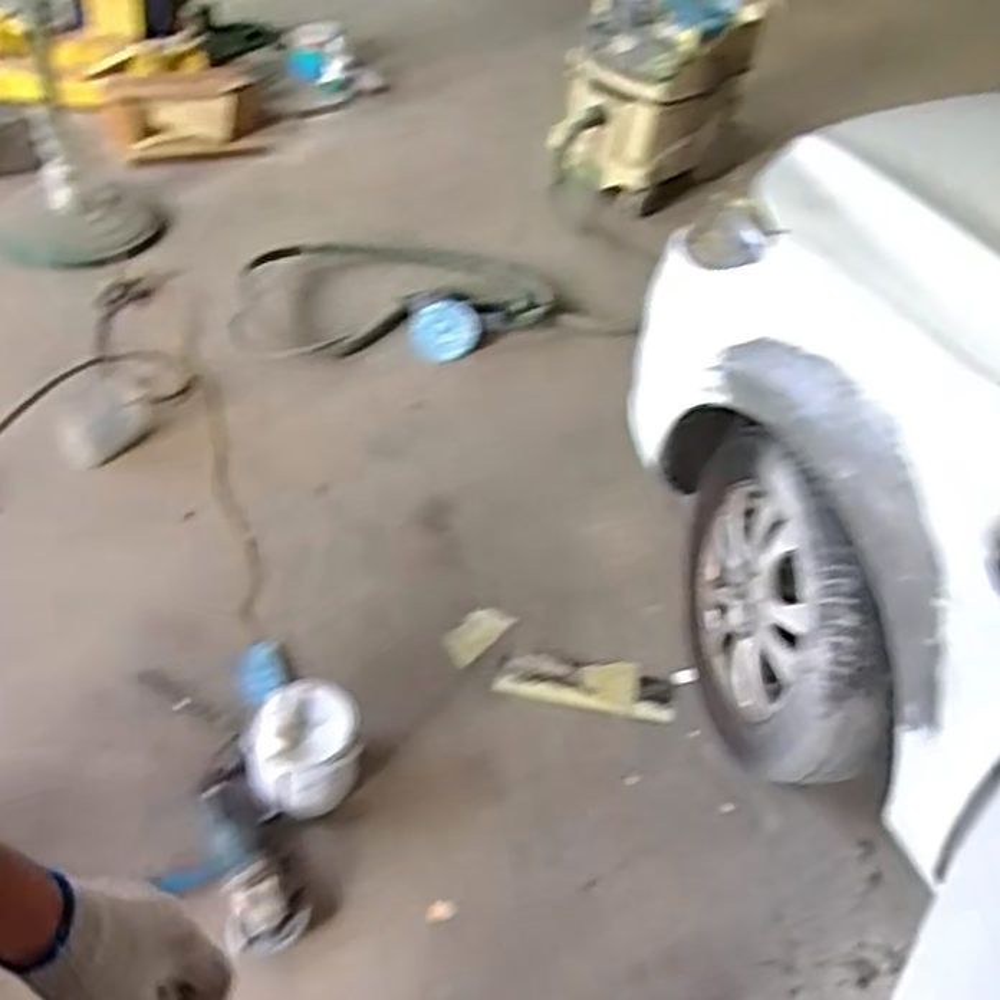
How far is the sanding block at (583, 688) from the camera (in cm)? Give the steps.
Opposite edges: (500, 666), (673, 698)
True size: about 29.9 cm
Apparent size = sqrt((673 - 500)^2 + (698 - 666)^2) = 176 px
Focal length: about 990 px
Depth = focal length * true size / apparent size = 990 * 29.9 / 176 = 168.2 cm
